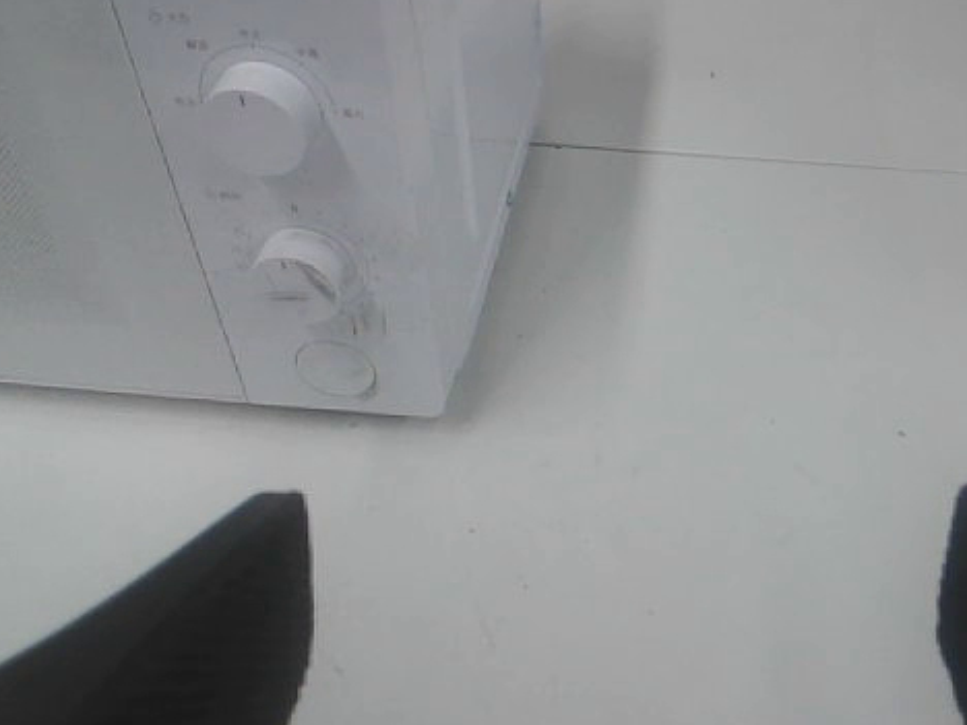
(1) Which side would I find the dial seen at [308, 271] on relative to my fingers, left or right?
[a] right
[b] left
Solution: [b]
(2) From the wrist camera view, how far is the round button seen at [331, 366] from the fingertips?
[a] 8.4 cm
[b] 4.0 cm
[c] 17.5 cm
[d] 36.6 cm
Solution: [d]
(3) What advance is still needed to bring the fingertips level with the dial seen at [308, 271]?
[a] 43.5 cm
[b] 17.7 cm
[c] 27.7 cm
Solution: [c]
